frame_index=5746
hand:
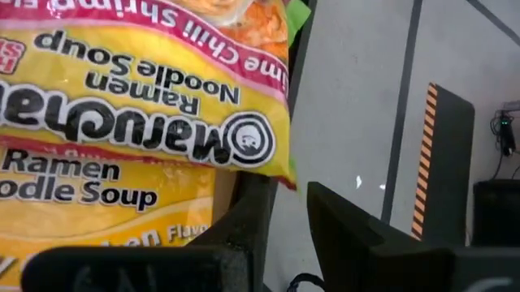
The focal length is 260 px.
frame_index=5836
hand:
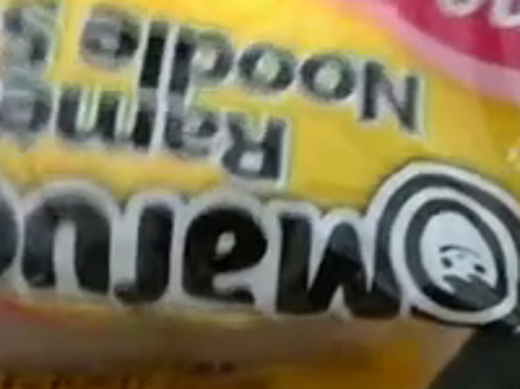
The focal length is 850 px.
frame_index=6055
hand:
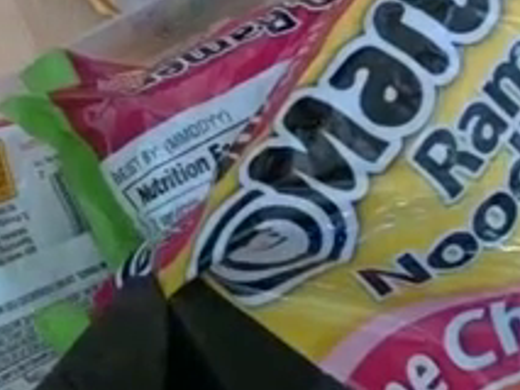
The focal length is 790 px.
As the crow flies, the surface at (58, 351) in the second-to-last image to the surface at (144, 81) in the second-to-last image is three centimetres.
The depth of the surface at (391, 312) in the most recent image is twelve centimetres.
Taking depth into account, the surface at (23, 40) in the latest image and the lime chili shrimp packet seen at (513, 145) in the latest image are seventeen centimetres apart.
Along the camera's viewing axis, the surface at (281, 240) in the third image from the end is one hundred eleven centimetres out.
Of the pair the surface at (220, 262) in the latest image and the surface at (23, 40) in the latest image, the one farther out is the surface at (23, 40) in the latest image.
